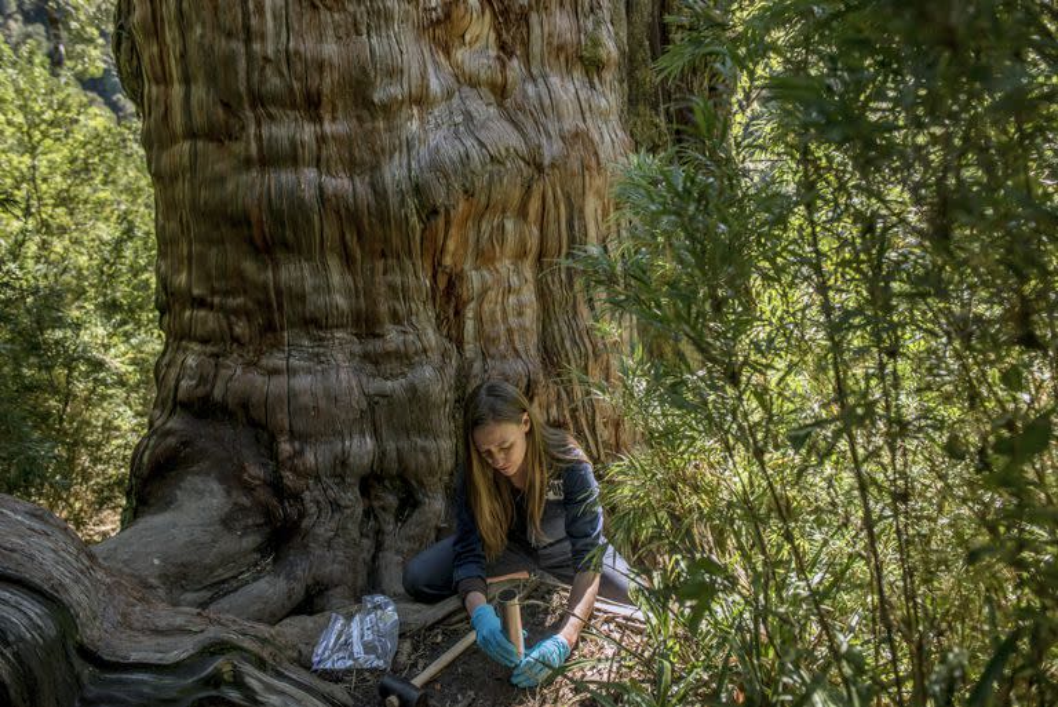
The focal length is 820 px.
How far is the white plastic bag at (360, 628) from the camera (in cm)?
298.0
